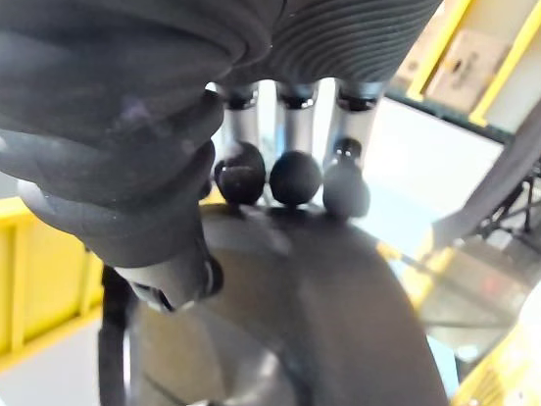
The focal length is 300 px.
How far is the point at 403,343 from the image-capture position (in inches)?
3.72

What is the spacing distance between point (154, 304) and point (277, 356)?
4.3cm

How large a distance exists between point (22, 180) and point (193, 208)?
0.04 meters

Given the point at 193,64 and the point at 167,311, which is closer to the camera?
the point at 193,64

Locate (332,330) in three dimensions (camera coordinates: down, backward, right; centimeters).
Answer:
(3.9, -9.2, 1.9)

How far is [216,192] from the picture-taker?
0.15 metres

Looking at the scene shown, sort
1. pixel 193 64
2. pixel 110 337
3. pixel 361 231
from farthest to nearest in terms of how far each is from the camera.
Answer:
pixel 110 337
pixel 361 231
pixel 193 64

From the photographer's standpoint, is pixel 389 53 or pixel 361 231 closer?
pixel 389 53

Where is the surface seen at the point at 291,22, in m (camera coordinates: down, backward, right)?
(-0.040, -0.065, 0.005)

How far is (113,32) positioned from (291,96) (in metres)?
0.08

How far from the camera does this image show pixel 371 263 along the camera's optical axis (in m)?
0.11

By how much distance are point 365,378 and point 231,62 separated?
90 mm

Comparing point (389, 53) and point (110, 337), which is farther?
point (110, 337)

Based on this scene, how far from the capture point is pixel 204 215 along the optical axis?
0.12 meters

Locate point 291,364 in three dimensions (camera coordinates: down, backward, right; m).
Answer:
(0.049, -0.090, 0.006)

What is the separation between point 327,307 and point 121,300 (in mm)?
192

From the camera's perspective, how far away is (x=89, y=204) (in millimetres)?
58

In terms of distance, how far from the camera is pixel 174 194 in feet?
0.22

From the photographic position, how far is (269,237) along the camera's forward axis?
108 millimetres

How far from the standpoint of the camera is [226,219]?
0.383 feet

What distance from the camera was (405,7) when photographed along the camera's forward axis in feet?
0.21

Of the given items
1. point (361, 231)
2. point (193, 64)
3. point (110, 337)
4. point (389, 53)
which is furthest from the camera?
point (110, 337)
